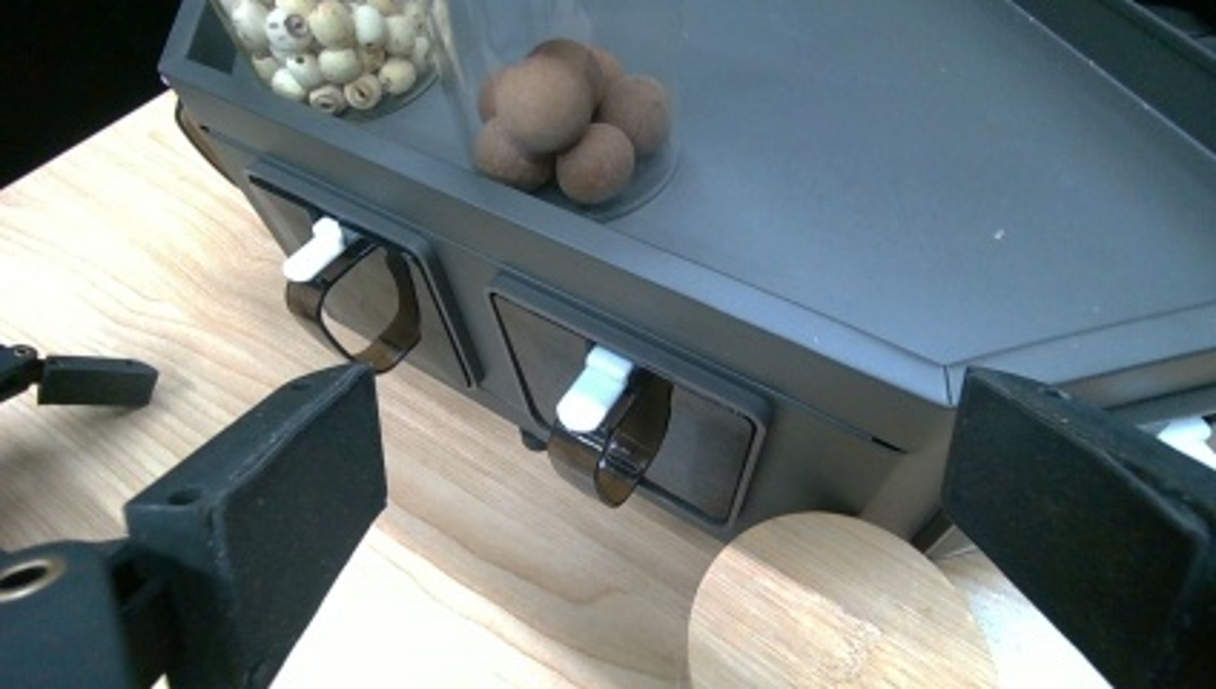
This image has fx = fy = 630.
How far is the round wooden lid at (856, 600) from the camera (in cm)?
14.6
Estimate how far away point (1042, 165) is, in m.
0.177
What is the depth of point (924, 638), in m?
0.140
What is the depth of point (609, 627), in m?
0.225
